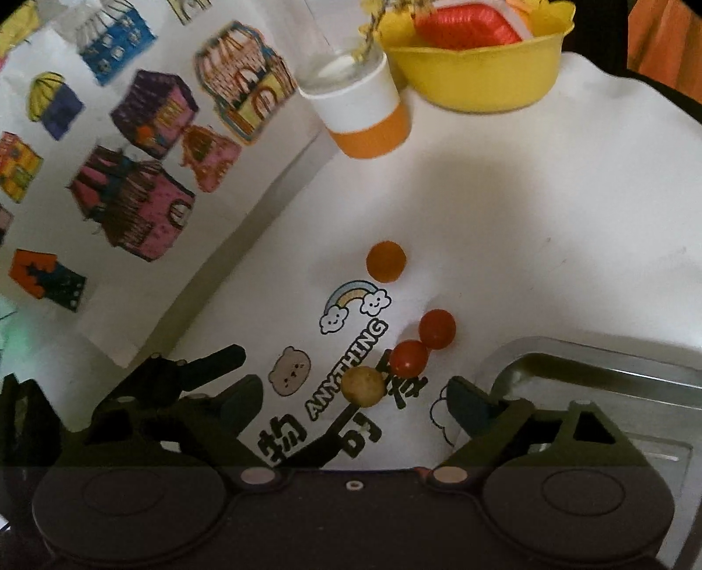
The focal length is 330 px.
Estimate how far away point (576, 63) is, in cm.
24.8
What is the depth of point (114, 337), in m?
0.249
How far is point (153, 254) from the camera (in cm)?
24.8
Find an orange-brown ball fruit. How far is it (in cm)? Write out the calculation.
Pixel: (386, 260)
Endpoints: (376, 280), (395, 243)
Span in pixels = √((395 - 376)² + (280 - 243)²) = 42 px
Actual span ≈ 3.1 cm
Depth = focal length · actual span / span in pixels = 330 · 3.1 / 42 = 24.4 cm
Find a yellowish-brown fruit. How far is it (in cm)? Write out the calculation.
Pixel: (362, 382)
Endpoints: (340, 386), (385, 386)
Span in pixels = 385 - 340 = 45 px
Actual span ≈ 2.9 cm
Depth = focal length · actual span / span in pixels = 330 · 2.9 / 45 = 21.3 cm
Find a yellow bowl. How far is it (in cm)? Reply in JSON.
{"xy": [503, 78], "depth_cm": 20.8}
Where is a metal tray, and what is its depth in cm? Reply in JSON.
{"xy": [554, 367], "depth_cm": 16.9}
